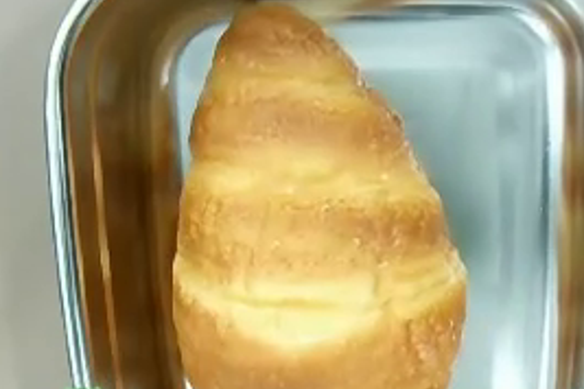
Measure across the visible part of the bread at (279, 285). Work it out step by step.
Actual span ≈ 6.5 cm
Edge pixels: (173, 285), (464, 285)
Span in the image = 464 − 173 = 291 px
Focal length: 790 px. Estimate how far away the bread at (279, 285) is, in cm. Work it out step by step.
Depth = focal length × actual span / span in the image = 790 × 6.5 / 291 = 17.6 cm
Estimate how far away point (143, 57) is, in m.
0.181
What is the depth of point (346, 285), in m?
0.161
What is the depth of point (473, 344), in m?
0.217
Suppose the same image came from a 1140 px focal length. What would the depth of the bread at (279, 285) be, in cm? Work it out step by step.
Depth = focal length × actual span / span in the image = 1140 × 6.5 / 291 = 25.5 cm
